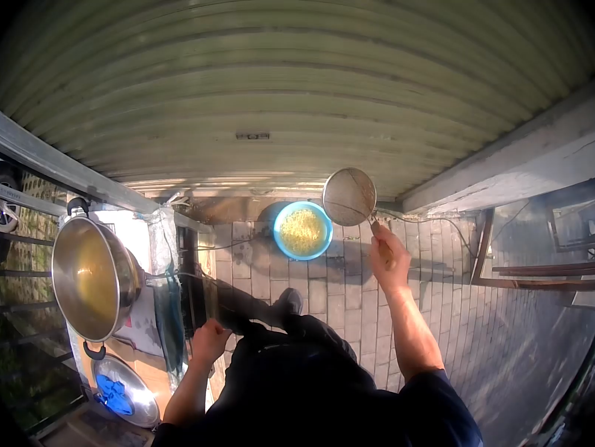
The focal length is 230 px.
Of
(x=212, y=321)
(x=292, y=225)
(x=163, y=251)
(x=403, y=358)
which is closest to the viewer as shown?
(x=403, y=358)

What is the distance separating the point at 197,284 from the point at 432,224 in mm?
1750

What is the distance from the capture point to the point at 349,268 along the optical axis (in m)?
1.499

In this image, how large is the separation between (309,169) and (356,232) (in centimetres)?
64.0

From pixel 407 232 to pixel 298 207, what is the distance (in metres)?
0.859

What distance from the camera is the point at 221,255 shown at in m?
1.410

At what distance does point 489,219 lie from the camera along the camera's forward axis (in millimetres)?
1658

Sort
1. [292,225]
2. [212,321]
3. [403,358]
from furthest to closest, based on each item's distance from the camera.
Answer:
[292,225], [212,321], [403,358]

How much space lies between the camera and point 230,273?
142.3 cm

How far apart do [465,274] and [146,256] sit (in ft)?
7.481

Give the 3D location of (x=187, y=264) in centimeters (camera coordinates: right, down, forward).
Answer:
(-54.3, 20.3, 102.6)

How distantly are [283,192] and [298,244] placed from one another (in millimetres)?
335

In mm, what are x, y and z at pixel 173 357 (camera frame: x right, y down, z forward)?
(-423, 457, 593)

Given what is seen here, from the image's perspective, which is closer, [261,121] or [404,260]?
[404,260]

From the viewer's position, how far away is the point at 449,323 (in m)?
1.542

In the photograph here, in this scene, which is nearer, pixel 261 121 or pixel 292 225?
pixel 261 121

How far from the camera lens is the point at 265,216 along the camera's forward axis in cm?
150.8

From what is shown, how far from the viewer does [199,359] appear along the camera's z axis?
1.422 feet

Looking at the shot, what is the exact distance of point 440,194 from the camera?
1.280 metres

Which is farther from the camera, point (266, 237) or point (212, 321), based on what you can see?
point (266, 237)

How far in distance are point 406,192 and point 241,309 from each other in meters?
1.353

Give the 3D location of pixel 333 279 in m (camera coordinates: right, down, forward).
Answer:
(0.240, 0.376, 1.497)

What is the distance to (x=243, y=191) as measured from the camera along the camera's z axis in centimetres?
138.3
